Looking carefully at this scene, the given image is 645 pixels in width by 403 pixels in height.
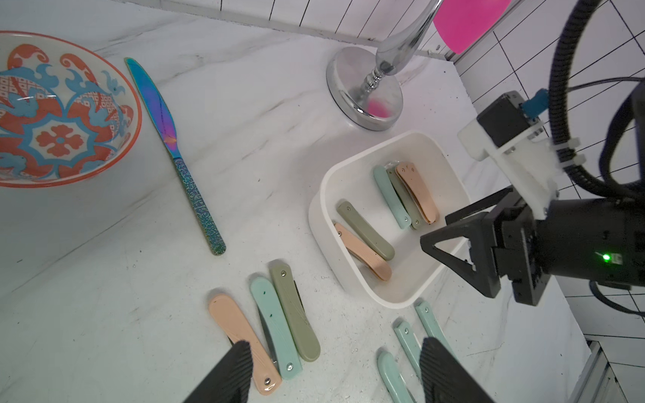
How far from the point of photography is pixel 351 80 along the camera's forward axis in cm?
41.3

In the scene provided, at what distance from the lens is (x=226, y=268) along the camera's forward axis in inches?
10.16

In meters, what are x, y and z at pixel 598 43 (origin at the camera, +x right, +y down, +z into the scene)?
(0.530, -0.286, 0.484)

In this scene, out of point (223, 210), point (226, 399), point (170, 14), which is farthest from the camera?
point (170, 14)

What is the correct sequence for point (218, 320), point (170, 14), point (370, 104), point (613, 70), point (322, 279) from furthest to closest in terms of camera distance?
point (613, 70)
point (370, 104)
point (170, 14)
point (322, 279)
point (218, 320)

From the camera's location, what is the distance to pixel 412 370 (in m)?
0.31

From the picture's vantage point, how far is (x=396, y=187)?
39.4 centimetres

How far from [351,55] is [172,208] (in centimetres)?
35.7

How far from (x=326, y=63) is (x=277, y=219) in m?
0.28

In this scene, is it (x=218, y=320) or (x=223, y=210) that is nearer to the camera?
(x=218, y=320)

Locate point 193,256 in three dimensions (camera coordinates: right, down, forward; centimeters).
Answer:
(-12.4, 5.0, 24.8)

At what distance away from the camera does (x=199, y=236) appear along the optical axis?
10.09 inches

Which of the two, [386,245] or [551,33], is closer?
[386,245]

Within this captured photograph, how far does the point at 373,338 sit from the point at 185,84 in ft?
1.18

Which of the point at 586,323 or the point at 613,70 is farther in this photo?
the point at 586,323

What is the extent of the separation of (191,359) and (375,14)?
0.59 m

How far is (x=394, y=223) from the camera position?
37.9 cm

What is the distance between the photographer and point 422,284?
28.6cm

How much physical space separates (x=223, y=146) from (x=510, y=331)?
1.720 ft

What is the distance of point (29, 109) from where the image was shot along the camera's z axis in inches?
8.61

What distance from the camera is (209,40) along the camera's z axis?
33.8 cm

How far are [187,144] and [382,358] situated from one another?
31.6 cm

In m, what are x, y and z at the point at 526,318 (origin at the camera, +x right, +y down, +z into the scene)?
(0.371, 0.200, 0.454)
